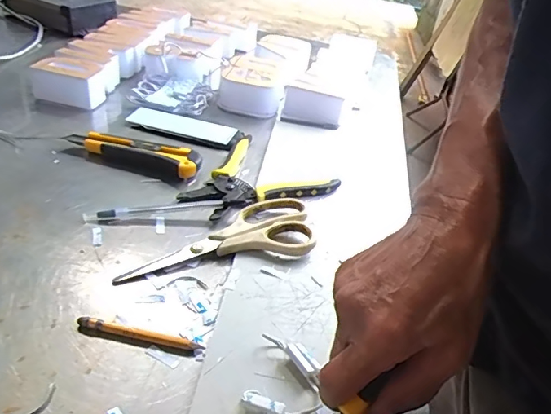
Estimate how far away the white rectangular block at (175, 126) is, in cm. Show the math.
Edges: (129, 114), (232, 138)
True size across the line of sight ≈ 13.6 cm
Size in pixels = √((232 − 129)² + (138 − 114)²) = 106 px
Focal length ≈ 480 px
Distance from the camera = focal length × true size ÷ size in pixels = 480 × 13.6 ÷ 106 = 61.6 cm
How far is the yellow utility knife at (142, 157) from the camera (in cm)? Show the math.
Edges: (83, 142), (199, 167)
True size across the line of sight ≈ 13.1 cm
Size in pixels = √((199 − 83)² + (167 − 142)²) = 119 px
Distance from the camera = focal length × true size ÷ size in pixels = 480 × 13.1 ÷ 119 = 52.8 cm
